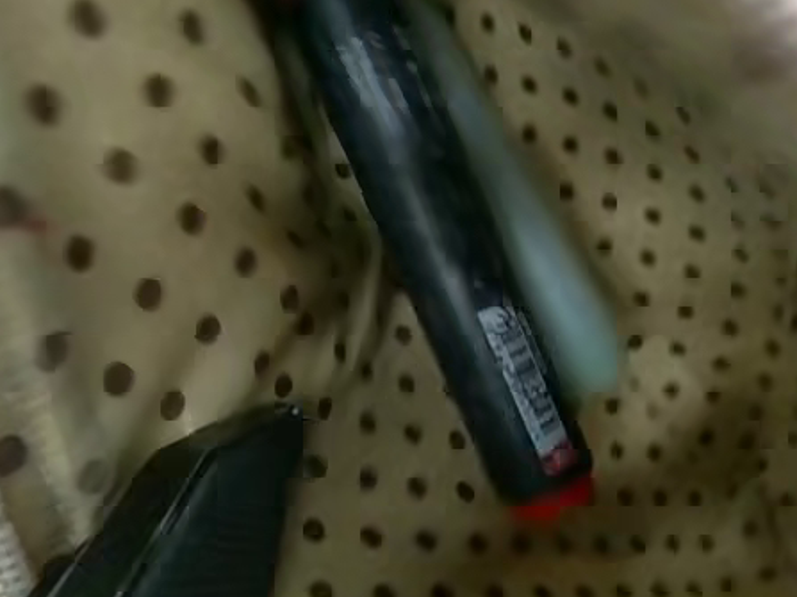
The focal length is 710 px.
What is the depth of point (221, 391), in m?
0.091
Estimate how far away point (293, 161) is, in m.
0.106
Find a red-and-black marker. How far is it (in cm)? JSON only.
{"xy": [398, 136], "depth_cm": 10.8}
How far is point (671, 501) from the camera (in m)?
0.141
